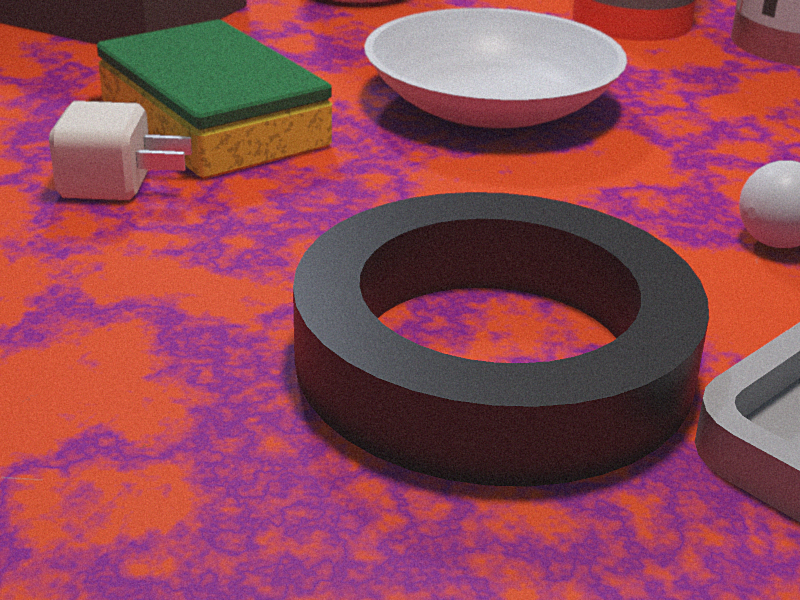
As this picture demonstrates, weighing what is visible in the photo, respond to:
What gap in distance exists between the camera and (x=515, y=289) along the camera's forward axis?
1.226 ft

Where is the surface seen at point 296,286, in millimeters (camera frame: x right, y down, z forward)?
(-28, -4, 326)

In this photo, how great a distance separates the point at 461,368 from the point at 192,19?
322 mm

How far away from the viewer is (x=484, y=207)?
368 millimetres

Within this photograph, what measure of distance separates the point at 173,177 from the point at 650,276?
0.18m

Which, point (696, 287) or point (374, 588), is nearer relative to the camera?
point (374, 588)

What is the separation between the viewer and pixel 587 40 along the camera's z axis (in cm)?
51.1

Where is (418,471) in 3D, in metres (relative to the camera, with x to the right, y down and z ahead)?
(0.005, 0.042, 0.298)

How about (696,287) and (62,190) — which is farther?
(62,190)

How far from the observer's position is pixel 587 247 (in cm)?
35.4

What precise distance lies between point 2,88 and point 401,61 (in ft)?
0.54

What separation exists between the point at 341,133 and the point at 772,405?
8.42 inches

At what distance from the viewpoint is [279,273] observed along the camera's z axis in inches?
14.91

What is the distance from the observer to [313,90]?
44.3cm

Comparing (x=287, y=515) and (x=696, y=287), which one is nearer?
(x=287, y=515)

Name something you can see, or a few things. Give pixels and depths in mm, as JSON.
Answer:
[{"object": "charger", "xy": [109, 150], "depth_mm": 404}, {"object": "sponge", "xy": [218, 95], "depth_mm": 434}]

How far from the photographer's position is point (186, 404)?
0.32m

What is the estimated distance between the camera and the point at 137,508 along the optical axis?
0.933ft
